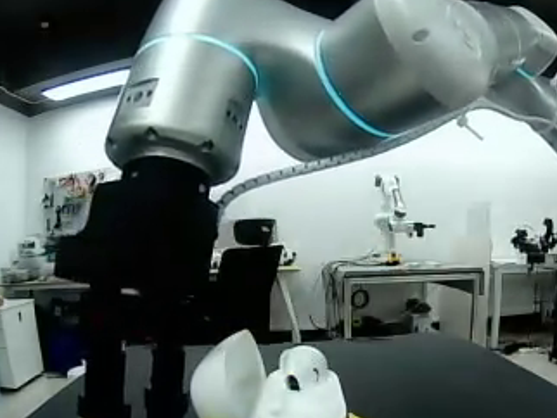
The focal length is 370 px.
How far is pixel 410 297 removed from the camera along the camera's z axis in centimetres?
304.2

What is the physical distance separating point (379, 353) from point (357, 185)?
104.28 inches

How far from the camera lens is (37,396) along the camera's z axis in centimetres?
185.5

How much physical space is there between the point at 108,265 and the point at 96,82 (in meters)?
3.333

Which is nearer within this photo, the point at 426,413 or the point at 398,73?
the point at 398,73

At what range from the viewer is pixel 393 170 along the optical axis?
3.137 meters

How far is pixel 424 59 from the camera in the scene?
18.7cm

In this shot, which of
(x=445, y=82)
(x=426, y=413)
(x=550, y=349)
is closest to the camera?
(x=445, y=82)

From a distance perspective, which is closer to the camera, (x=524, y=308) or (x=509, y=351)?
(x=509, y=351)

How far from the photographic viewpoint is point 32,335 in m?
2.229

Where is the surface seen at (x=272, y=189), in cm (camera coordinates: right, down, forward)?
(-5.3, -17.3, 315.1)

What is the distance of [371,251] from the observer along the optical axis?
304.3 cm

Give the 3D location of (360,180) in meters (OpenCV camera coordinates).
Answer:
(0.708, -0.261, 3.135)

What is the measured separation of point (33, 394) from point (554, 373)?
12.117 feet

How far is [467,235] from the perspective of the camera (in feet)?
9.176

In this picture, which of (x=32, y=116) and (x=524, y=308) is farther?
(x=32, y=116)

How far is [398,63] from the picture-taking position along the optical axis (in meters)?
0.192

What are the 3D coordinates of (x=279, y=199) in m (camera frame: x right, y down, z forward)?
(0.007, -0.082, 3.136)

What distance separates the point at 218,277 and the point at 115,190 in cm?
193.1

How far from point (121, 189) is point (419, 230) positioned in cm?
258.9

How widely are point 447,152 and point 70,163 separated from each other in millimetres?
3643

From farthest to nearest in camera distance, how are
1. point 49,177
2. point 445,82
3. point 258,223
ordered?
point 49,177 > point 258,223 > point 445,82

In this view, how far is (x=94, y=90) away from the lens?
3.298 metres
